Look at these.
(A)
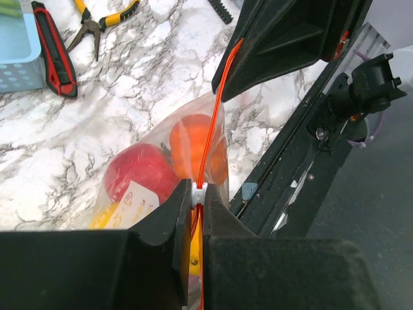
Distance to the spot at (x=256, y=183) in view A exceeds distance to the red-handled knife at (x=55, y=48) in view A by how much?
approximately 8.5 centimeters
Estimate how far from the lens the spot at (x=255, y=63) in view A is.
approximately 16.6 centimeters
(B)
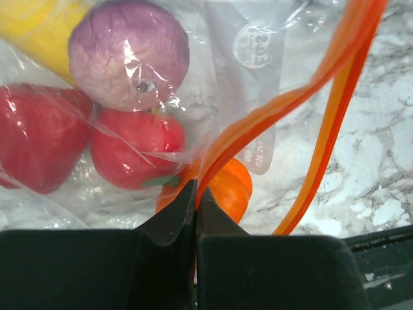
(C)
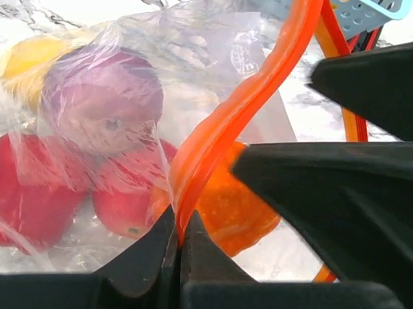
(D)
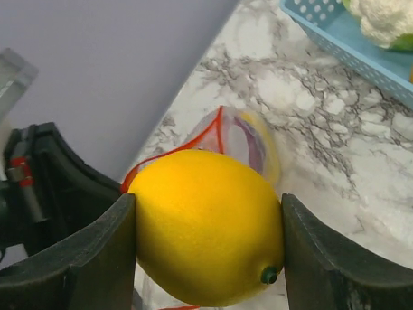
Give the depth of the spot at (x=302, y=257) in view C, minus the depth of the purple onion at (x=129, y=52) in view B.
18.6 centimeters
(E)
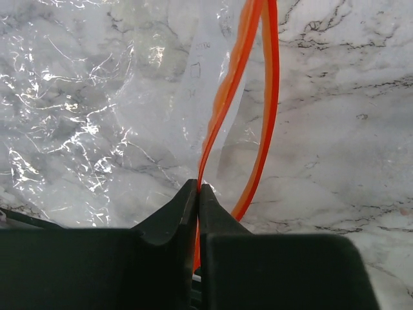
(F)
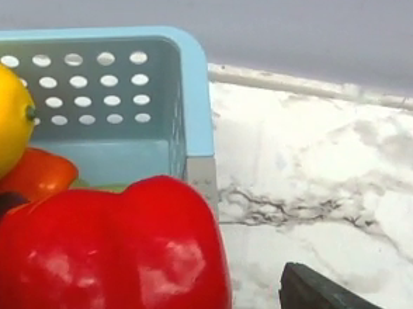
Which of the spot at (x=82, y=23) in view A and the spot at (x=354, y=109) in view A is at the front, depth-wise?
the spot at (x=82, y=23) in view A
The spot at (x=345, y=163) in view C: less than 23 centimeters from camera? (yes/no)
yes
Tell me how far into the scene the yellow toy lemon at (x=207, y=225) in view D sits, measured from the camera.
approximately 11.9 centimeters
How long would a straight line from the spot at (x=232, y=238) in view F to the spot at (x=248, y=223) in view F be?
approximately 1.2 centimeters
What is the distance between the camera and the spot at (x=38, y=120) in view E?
approximately 26.6 centimeters
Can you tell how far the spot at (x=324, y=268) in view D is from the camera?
approximately 7.5 centimeters
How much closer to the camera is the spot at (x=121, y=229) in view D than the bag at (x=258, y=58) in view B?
16.6 centimeters
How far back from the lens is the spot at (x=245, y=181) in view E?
approximately 19.8 centimeters
